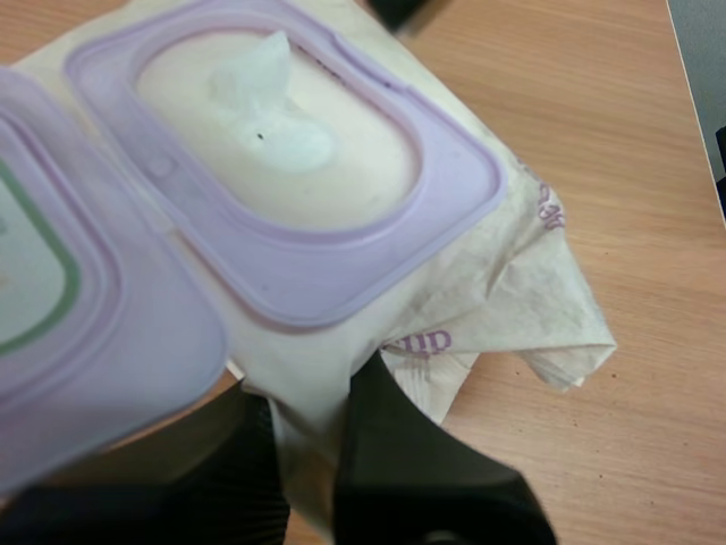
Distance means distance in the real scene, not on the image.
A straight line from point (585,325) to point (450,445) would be 0.070 m long.
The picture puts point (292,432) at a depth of 0.097 m.
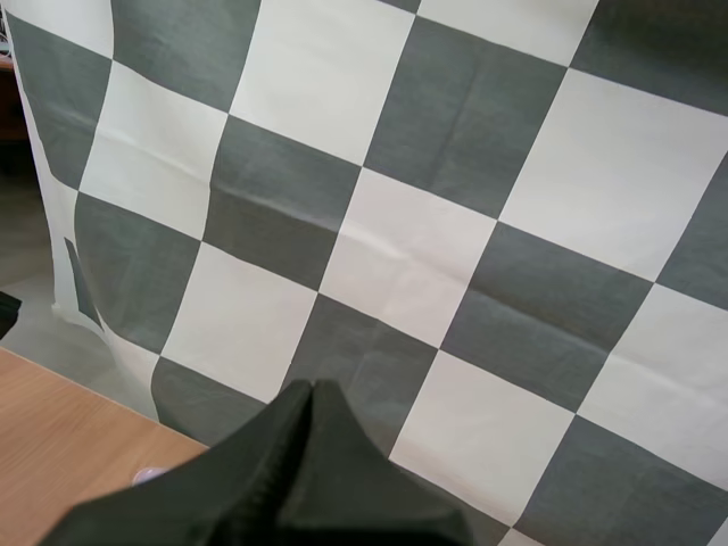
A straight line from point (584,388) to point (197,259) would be 0.457 m long.
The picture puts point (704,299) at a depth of 0.404 m.
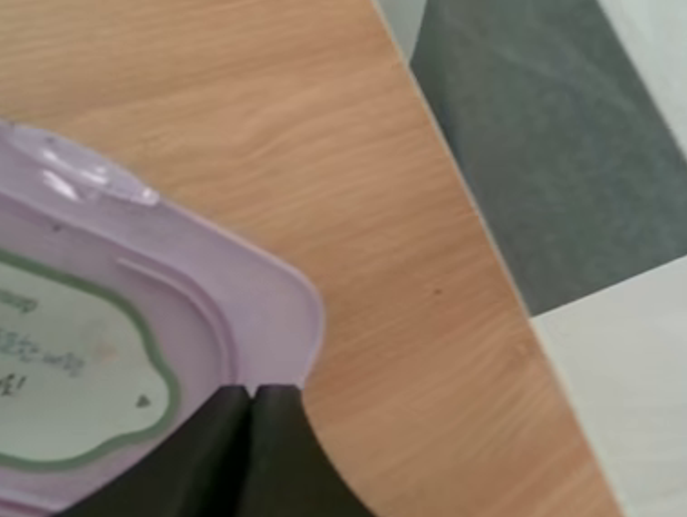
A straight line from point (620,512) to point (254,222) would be 0.178 m long.
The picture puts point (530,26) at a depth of 0.261 m.
